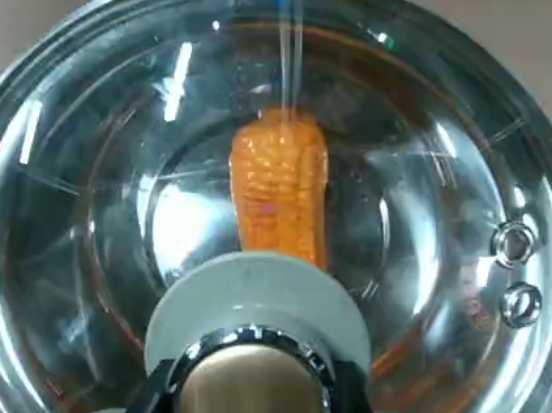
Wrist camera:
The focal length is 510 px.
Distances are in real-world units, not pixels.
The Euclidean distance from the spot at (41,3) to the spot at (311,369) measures 0.268 m.
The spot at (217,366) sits 0.132 m from the camera.
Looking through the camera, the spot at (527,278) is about 0.209 m away.
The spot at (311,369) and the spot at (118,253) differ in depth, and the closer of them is the spot at (311,369).
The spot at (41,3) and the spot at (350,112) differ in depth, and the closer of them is the spot at (350,112).
